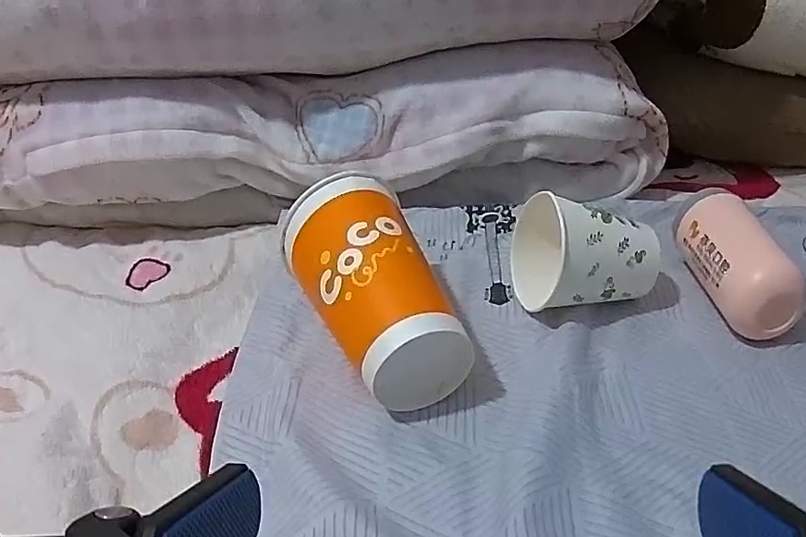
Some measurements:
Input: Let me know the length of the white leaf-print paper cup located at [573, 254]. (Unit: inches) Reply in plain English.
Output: Somewhere around 3.7 inches.
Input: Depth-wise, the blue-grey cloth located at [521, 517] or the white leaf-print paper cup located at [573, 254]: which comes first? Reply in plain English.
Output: That would be the blue-grey cloth.
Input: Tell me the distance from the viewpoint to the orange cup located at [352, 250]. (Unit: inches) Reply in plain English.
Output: 14.5 inches or so.
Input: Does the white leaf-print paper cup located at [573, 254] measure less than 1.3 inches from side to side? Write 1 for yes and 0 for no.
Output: 0
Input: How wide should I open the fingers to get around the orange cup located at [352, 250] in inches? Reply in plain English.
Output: The orange cup located at [352, 250]: about 2.5 inches.
